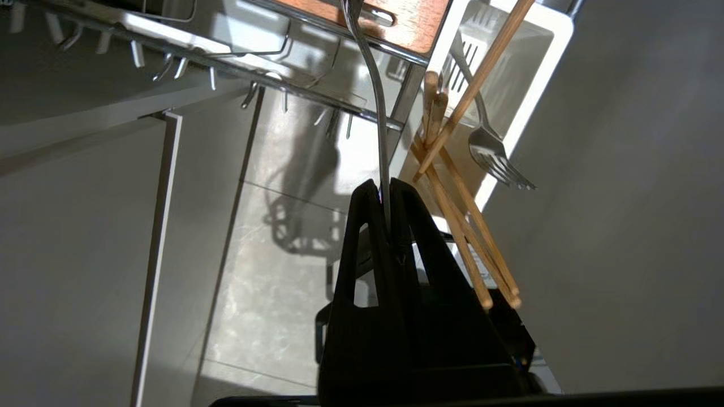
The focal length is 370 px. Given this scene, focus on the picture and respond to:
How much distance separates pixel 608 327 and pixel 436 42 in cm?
21.2

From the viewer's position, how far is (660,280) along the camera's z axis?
0.618ft

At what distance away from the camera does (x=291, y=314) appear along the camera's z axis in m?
1.19

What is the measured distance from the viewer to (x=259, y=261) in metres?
1.12

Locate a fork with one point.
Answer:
(491,150)

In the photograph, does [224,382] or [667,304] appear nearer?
[667,304]

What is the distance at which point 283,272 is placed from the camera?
113.4 centimetres

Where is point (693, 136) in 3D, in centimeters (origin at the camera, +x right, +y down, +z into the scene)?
(18.2, -3.9, 19.8)

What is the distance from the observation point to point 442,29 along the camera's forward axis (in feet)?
0.83

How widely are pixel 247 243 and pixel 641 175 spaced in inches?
40.16

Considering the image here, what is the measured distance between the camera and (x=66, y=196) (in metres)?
0.29

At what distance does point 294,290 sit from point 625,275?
103.8 centimetres

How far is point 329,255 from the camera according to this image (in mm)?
1118

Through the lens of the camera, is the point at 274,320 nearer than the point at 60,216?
No

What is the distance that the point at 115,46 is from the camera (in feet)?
1.28

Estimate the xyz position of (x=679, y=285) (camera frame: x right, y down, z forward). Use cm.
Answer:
(15.7, 3.8, 17.8)

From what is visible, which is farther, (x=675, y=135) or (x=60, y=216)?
(x=60, y=216)

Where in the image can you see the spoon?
[377,102]

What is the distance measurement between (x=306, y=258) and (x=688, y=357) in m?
1.01
